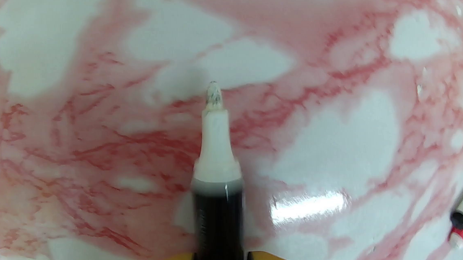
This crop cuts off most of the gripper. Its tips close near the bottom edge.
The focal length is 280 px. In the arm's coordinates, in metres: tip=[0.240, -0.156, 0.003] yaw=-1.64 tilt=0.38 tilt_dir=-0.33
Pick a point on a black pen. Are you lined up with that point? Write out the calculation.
Black pen: pixel (218, 209)
Spot straight below the gripper: (206, 253)
Error right in the image ≈ 0.002 m
Error up in the image ≈ 0.025 m
Image right, in the arm's axes = (cos(yaw), sin(yaw)) = (cos(-1.64), sin(-1.64)) = (-0.069, -0.998)
Image up, in the arm's axes = (-sin(yaw), cos(yaw)) = (0.998, -0.069)
Move = error right × image right + error up × image up = 0.002 × (-0.069, -0.998) + 0.025 × (0.998, -0.069) = (0.025, -0.004) m
Target = tip + move = (0.240, -0.156) + (0.025, -0.004) = (0.265, -0.160) m
Distance to move = √(0.025² + (-0.004)²) = 0.025 m
Lined up (within 0.02 m)? 0.025 ≥ 0.02, so no
